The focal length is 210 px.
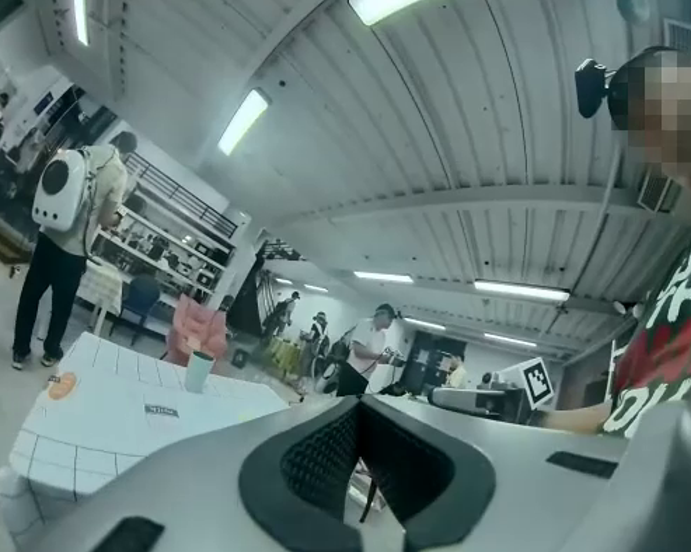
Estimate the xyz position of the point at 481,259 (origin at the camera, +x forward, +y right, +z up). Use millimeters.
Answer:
(2757, 1959, 266)

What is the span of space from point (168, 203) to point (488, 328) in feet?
22.281

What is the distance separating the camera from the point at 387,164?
2096 millimetres

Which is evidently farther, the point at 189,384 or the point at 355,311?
the point at 355,311

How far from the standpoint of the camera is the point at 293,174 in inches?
111.34

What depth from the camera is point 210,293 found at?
2.991 meters

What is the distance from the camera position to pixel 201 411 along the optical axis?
0.467 m

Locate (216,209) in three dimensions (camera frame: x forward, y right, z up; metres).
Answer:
(8.124, -5.409, 2.888)

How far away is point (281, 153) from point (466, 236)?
2.577 metres

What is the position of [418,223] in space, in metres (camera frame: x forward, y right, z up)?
(2.708, 0.958, 0.709)

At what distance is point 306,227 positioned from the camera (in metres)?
4.141

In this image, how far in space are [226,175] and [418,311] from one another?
540.0cm

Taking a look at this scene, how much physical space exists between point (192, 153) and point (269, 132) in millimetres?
1842

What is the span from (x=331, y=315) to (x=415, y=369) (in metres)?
2.671

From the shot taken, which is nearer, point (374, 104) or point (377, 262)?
point (374, 104)

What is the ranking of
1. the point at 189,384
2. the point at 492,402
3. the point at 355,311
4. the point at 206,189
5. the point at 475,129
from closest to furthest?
the point at 492,402 → the point at 189,384 → the point at 475,129 → the point at 355,311 → the point at 206,189

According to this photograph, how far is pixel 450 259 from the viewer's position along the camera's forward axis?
310.8cm

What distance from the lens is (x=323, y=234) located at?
4.123 m

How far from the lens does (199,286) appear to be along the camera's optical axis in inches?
110.90

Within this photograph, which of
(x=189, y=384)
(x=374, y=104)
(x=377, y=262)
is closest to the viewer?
(x=189, y=384)

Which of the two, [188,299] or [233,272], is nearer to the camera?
[188,299]

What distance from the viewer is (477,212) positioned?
208.9 centimetres

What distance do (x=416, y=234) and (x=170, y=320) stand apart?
4297mm
